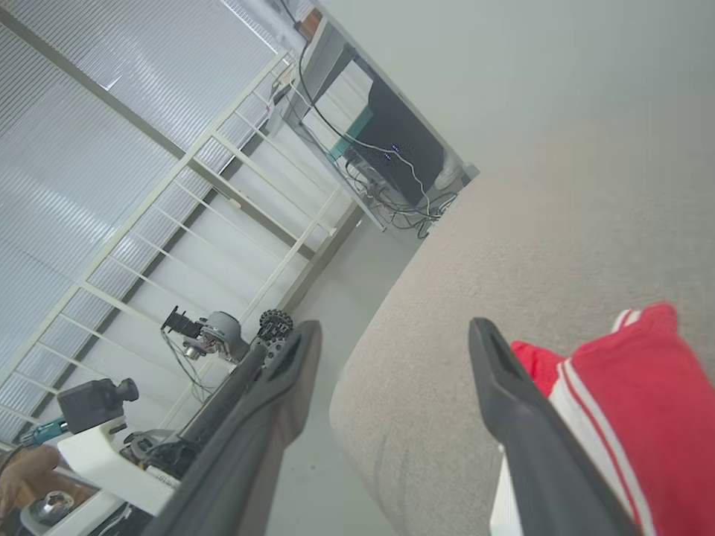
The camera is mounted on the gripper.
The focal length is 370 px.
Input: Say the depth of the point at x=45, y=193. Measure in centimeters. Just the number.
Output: 176.2
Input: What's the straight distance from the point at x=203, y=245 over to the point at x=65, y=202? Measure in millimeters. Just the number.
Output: 621
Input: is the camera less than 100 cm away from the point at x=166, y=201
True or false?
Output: false
